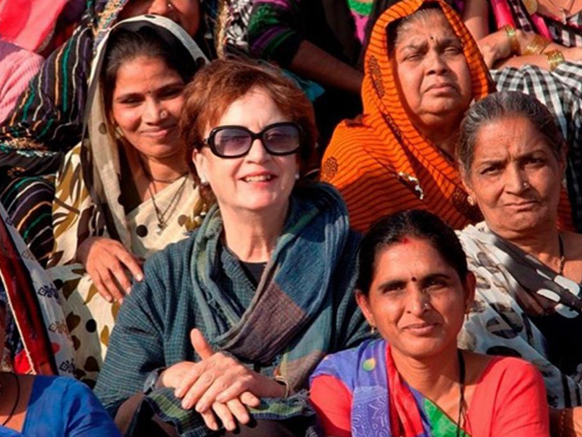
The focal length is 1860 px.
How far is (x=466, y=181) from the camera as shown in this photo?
18.3 feet

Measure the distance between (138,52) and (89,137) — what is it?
1.10 feet

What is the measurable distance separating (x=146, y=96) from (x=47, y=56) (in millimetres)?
1323

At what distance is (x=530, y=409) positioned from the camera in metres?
4.75

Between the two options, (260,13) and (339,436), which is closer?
(339,436)

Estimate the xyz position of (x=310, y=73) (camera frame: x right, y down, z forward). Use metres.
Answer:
(0.07, -0.56, 7.24)

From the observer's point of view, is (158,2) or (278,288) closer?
(278,288)

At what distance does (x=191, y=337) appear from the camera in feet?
16.6

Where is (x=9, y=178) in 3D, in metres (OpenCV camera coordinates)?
(-0.95, -0.14, 6.30)

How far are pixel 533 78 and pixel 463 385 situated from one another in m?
2.03

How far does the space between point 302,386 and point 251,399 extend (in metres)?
0.32

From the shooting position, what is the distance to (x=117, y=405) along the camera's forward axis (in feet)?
16.9

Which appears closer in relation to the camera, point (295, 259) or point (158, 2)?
point (295, 259)

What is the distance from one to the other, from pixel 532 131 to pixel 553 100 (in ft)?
3.60

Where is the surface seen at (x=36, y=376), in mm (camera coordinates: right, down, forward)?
(-673, 418, 4927)

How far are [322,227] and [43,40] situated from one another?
2279mm

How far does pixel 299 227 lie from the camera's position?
211 inches

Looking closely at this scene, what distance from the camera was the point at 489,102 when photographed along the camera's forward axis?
5.56 m

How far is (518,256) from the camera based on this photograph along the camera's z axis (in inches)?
214

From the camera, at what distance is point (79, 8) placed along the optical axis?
7312 millimetres

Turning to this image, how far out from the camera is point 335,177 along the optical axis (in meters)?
6.20
